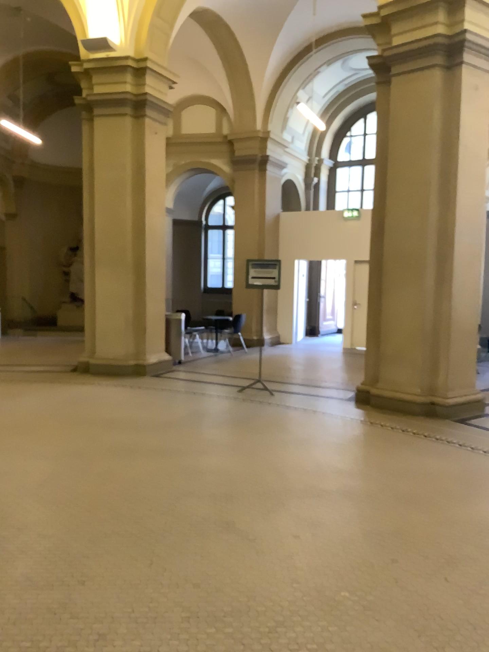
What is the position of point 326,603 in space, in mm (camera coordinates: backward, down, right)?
(-2650, 1378, 399)

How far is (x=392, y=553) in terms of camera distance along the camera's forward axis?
315cm

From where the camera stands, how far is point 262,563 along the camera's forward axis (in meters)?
3.01

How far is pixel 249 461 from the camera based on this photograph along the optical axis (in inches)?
181

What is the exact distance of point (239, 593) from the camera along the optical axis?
2721mm

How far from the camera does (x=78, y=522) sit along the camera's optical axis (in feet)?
11.3

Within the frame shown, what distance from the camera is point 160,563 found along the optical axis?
117 inches

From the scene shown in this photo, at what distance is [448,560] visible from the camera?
308cm

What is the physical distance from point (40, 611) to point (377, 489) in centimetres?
247

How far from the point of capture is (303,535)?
334cm

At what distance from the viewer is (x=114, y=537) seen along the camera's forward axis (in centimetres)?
325

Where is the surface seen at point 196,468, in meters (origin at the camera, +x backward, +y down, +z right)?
(-4.39, 1.20, -0.38)

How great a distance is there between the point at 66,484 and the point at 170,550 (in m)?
1.27

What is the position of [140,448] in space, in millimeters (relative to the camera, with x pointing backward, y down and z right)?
(-4816, 1138, -909)
